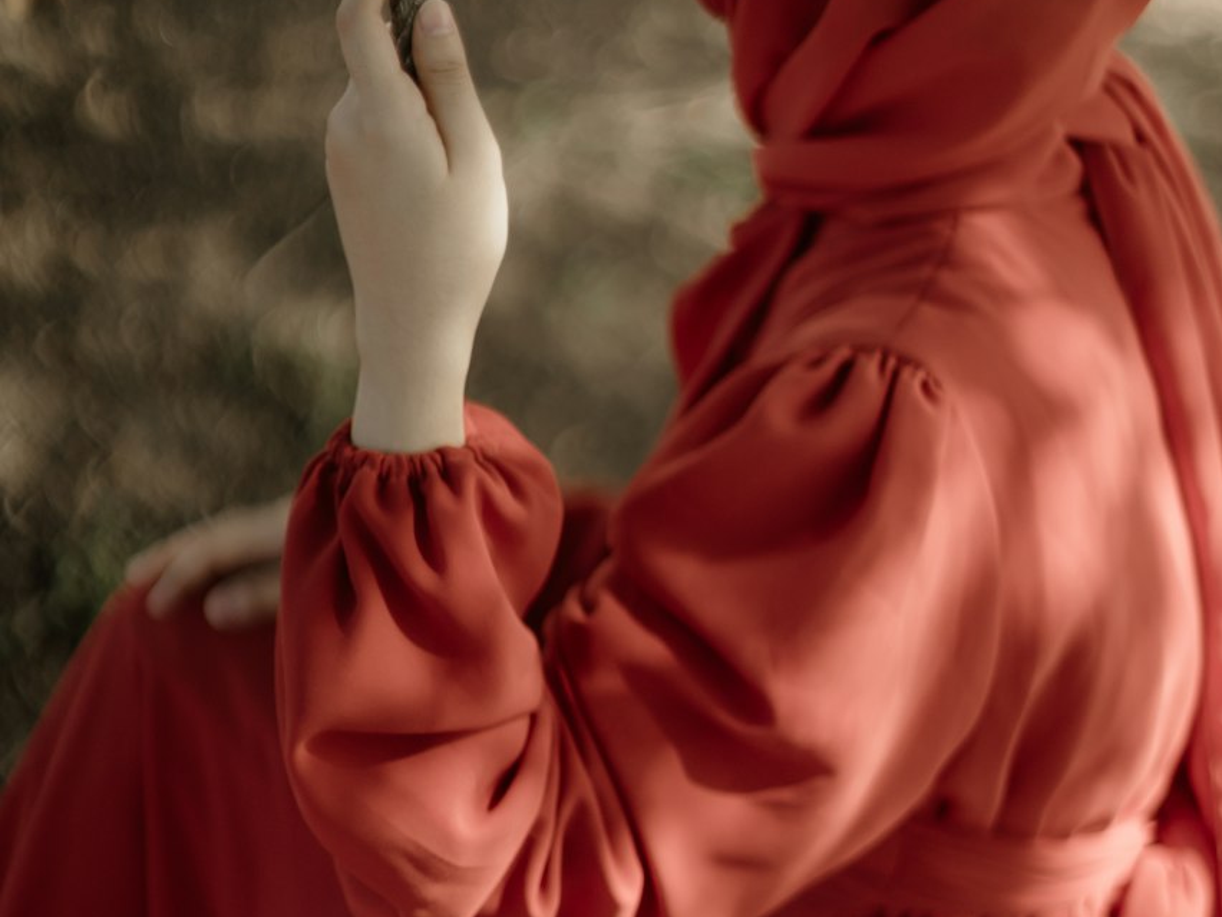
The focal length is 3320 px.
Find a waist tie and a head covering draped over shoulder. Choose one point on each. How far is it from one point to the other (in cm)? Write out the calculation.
Waist tie: pixel (987, 871), depth ~ 157.5 cm
Head covering draped over shoulder: pixel (996, 72), depth ~ 146.7 cm
Gap across the image ~ 36.5 cm
Depth gap = 157.5 - 146.7 = 10.8 cm
Distance = sqrt(gap across the image**2 + depth gap**2) = sqrt(36.5**2 + 10.8**2) = 38.1 cm
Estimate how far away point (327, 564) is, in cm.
136.4
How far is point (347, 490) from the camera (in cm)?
138.4
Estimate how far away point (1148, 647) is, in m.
1.516
